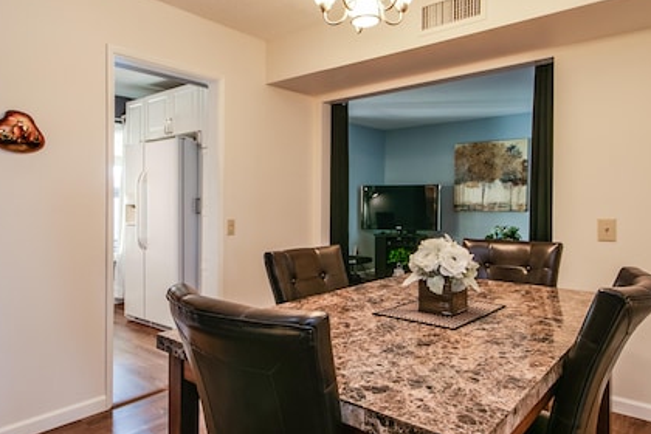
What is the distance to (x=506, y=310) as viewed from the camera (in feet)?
5.70

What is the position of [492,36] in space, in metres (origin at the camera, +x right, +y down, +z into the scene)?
(0.93, -1.01, 2.63)

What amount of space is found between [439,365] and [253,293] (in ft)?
8.32

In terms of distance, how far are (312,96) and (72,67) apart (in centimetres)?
202

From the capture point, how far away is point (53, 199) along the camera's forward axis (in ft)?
7.69

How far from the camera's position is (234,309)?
84 centimetres

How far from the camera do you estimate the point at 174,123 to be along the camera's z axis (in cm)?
416

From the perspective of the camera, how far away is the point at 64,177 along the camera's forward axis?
2.39m

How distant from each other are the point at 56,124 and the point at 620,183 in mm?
3089

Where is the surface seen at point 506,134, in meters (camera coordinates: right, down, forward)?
(2.33, -1.08, 6.14)

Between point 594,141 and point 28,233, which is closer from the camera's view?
point 28,233

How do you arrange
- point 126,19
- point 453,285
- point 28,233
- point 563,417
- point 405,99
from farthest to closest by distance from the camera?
1. point 405,99
2. point 126,19
3. point 28,233
4. point 453,285
5. point 563,417

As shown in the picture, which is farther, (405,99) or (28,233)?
(405,99)

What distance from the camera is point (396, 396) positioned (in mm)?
947

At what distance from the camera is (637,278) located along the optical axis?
136 centimetres

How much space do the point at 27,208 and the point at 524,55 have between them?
9.72 ft

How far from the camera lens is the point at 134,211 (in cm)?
451

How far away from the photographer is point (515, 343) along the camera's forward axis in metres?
1.33

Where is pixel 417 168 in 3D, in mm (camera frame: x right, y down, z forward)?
(1367, -732, 7001)

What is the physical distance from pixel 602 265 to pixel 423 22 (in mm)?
1740

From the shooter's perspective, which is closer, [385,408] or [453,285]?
[385,408]

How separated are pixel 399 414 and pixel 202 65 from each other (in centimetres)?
280

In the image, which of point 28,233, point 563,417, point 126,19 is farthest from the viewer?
point 126,19
